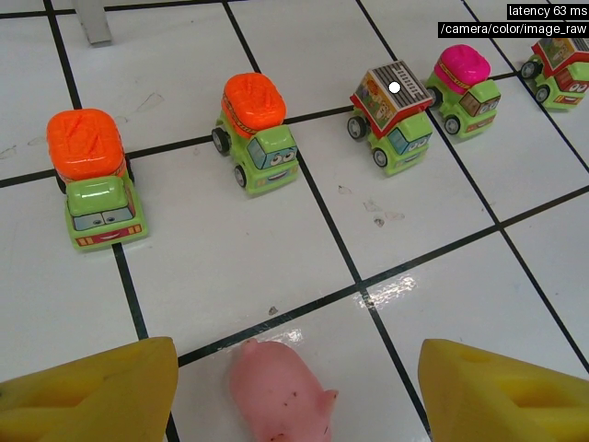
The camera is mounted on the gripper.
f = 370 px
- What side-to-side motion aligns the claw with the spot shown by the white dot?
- 5.0 cm right
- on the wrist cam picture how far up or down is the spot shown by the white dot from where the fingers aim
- 5.2 cm up
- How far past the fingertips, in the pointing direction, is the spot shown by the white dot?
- 12.9 cm
